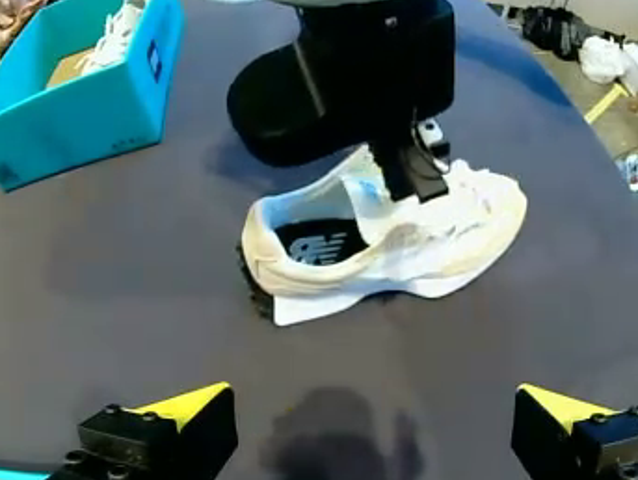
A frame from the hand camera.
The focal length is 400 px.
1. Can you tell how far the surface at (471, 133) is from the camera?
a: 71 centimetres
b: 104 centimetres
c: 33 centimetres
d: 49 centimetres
d
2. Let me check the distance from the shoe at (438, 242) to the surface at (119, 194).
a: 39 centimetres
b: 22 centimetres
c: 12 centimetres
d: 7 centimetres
a
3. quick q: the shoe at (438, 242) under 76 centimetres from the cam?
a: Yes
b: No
a
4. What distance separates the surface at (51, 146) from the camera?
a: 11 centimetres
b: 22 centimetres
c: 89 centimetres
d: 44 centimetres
d
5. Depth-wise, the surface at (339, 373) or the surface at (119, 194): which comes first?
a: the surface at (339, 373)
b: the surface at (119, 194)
a
